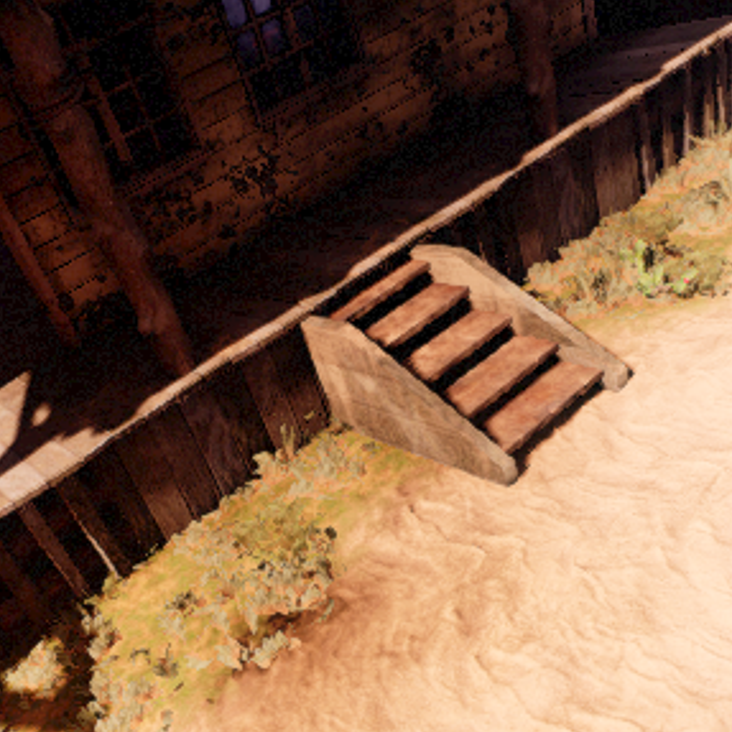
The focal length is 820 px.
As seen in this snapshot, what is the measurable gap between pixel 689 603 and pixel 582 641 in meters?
0.54

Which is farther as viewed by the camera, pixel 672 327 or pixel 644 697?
pixel 672 327

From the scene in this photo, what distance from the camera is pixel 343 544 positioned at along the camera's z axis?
16.9ft

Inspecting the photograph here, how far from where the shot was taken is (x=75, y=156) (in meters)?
4.99

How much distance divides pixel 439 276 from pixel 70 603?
367 cm

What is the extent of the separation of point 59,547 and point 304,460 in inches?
75.5

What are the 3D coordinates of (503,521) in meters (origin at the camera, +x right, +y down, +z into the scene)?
(0.82, 0.97, 4.92)

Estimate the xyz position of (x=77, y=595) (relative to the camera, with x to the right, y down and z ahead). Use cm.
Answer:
(-198, 158, 528)

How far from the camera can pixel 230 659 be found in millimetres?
4449

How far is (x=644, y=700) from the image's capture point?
3553 millimetres

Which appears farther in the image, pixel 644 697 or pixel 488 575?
pixel 488 575

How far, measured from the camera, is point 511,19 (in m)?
7.27

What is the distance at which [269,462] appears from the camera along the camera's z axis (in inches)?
242

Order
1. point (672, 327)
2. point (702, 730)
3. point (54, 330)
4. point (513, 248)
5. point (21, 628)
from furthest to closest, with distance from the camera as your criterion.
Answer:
point (513, 248) > point (54, 330) > point (672, 327) > point (21, 628) > point (702, 730)

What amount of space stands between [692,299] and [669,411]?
1489 millimetres

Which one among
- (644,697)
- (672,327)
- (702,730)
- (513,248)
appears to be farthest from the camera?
(513,248)

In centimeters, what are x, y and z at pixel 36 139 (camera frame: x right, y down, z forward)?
(-258, -172, 653)

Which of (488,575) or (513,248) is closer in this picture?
(488,575)

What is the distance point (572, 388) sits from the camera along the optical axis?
5.64 meters

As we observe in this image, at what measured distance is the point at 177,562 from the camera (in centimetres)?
547

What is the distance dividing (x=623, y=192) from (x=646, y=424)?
12.0 ft

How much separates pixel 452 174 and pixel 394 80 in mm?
1651

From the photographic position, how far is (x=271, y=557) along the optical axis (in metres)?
5.22
